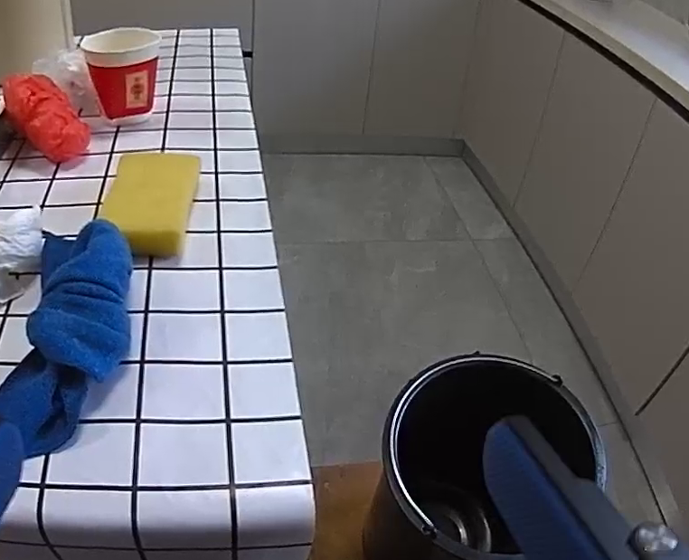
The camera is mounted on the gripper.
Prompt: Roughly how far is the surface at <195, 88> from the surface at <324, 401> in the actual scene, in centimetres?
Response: 90.8 cm

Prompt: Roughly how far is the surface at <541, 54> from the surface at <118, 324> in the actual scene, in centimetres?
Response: 161.2 cm

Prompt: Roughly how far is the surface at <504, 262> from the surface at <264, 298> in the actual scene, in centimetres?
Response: 154.9 cm

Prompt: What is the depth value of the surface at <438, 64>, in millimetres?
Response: 1896 mm

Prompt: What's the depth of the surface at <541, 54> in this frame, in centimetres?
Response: 151.8 cm

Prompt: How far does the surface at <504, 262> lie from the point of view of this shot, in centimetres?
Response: 176.4 cm

